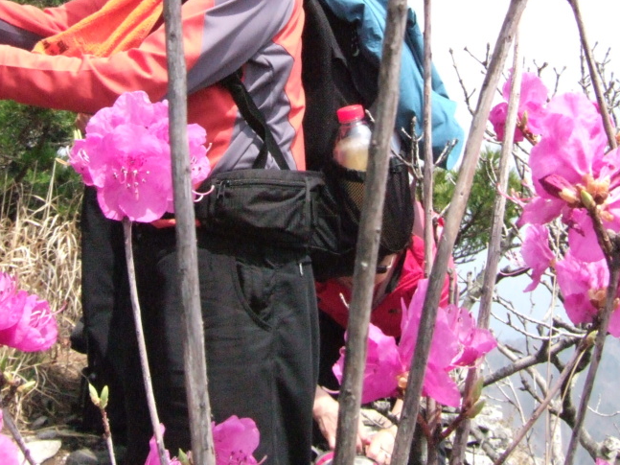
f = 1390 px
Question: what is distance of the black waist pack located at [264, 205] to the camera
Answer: The depth is 2.30 m.

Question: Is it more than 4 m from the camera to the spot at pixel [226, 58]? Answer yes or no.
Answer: No.

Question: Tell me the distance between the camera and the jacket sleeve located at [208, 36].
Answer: 2.25 m from the camera.

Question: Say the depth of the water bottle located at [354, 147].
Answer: It's roughly 2.46 m from the lens.

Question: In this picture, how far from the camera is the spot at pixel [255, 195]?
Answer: It's 2.29 m away.

